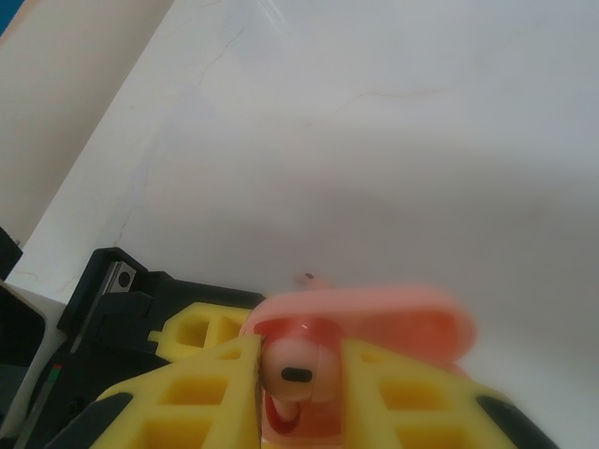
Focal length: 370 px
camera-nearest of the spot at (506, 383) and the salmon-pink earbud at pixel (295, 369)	salmon-pink earbud at pixel (295, 369)
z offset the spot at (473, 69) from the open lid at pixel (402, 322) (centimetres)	16.1
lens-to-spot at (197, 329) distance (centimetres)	12.2
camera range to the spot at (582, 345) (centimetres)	17.1
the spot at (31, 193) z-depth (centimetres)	55.4
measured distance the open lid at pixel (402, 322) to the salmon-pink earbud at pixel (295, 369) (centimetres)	3.0
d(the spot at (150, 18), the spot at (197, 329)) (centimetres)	65.4
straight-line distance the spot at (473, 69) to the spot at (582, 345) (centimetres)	18.5
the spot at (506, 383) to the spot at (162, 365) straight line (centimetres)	16.3
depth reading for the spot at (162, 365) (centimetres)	11.9
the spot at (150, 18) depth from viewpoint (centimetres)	60.9
